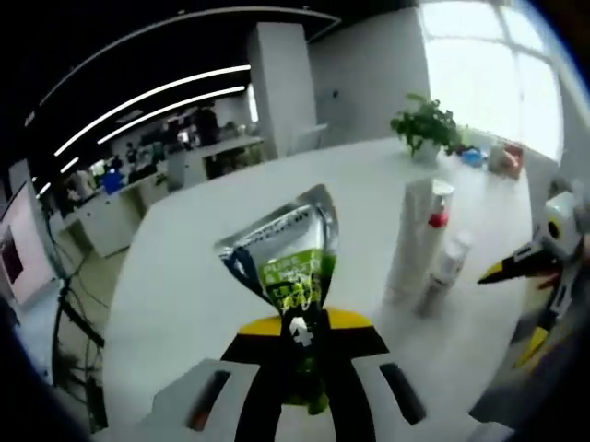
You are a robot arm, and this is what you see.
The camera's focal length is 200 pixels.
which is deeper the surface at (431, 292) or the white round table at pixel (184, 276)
The white round table at pixel (184, 276) is more distant.
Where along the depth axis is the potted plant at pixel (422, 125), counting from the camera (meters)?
Somewhere near 0.680 m.
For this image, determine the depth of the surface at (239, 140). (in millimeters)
Its depth is about 2782 mm.
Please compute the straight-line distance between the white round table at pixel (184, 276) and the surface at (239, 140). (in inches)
Approximately 112.9 in.
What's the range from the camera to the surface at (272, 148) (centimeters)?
Looks like 287.3 cm.
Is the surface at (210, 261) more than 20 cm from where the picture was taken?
yes
